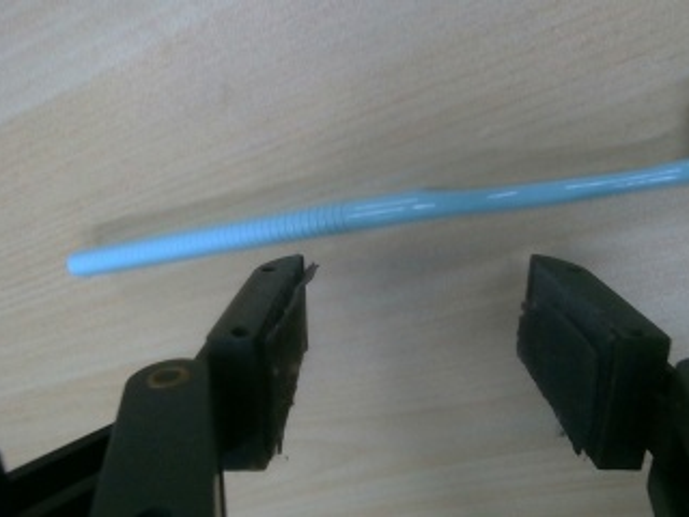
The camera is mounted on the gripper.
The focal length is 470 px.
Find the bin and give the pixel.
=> I can't spot any bin.
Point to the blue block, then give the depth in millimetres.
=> This photo doesn't show any blue block.
